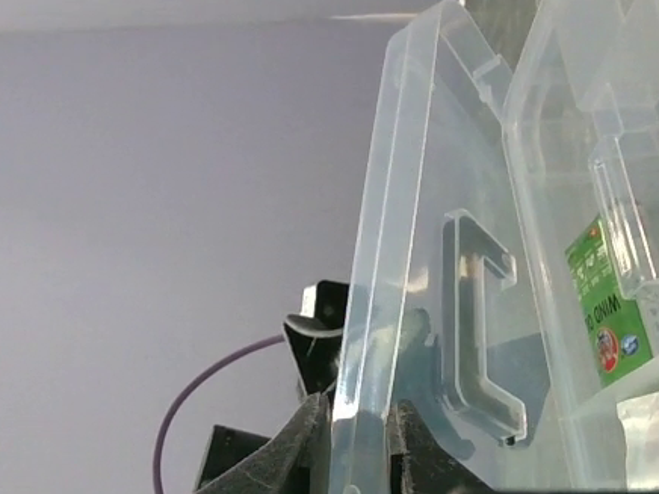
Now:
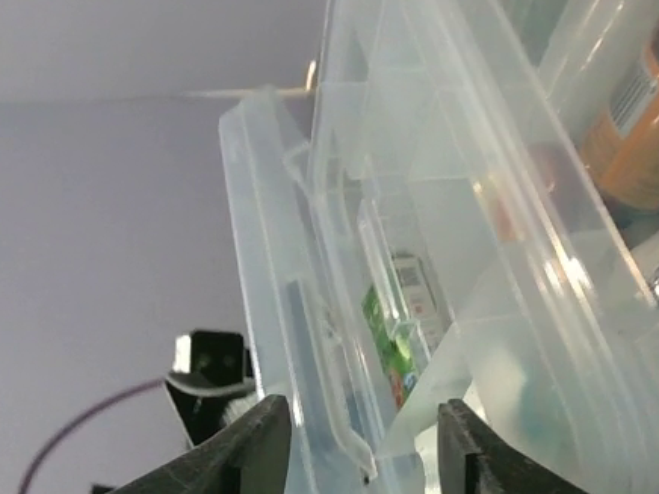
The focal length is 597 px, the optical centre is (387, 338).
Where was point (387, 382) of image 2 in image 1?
[593, 341]
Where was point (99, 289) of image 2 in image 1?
[237, 217]
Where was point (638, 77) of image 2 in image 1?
out of view
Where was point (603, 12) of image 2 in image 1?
out of view
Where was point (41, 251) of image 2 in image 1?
[187, 176]
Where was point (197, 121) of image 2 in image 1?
[339, 48]
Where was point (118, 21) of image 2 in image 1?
out of view
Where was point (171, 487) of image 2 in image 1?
on the gripper
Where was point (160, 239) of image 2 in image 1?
[298, 170]
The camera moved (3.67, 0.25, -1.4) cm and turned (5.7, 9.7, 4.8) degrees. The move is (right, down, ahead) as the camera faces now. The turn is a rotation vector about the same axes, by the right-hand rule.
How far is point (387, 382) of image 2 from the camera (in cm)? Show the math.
In image 1: (593, 341)
Lens distortion: small
Without the rotation = (593, 341) rotated by (-5.7, -9.7, -4.8) degrees = (488, 387)
Shift in x = 488 - 387 = 101 px
Pixels from centre = 488 - 387 = 101 px
Depth = (focal length * move right - pixels from centre * move ahead) / shift = (597 * 3.67 - 101 * (-1.4)) / 101 = (2190.99 - (-141.4)) / 101 = 2332.39 / 101 = 23.1 cm
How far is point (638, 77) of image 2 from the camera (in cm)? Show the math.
In image 1: out of view, so can't triangulate
Estimated depth ≈ 19.9 cm
